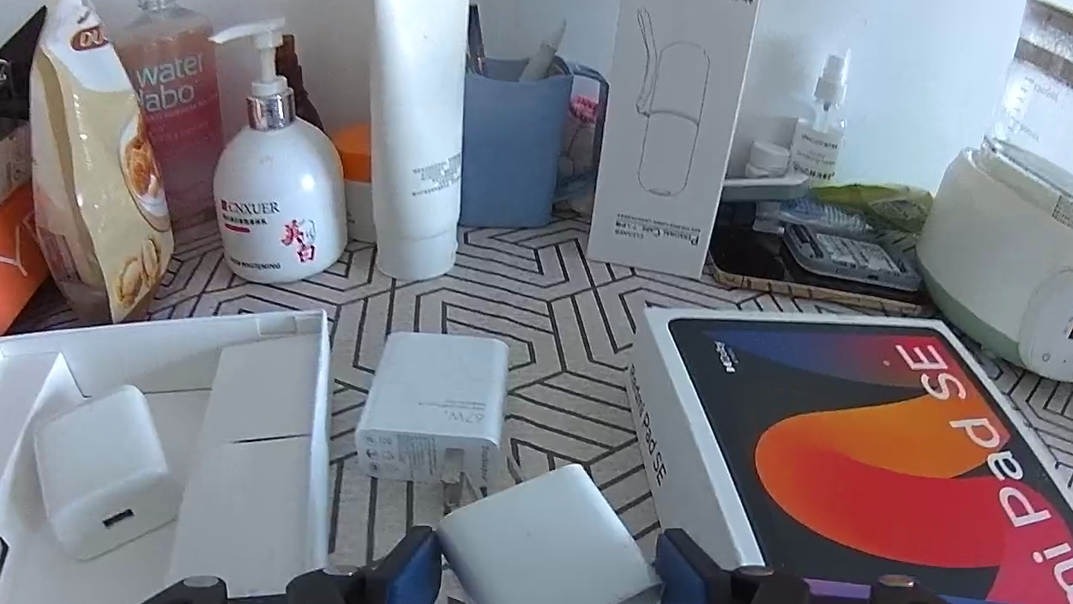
Prompt: What does the larger plug adapter measure across? I need it in millimeters.
Response: 53 mm

Prompt: Depth reading at the larger plug adapter? I need it in millimeters.
Response: 237 mm

Prompt: I'd like to know which is nearer the camera: the small white charger or the Redmi Pad box.
Response: The small white charger

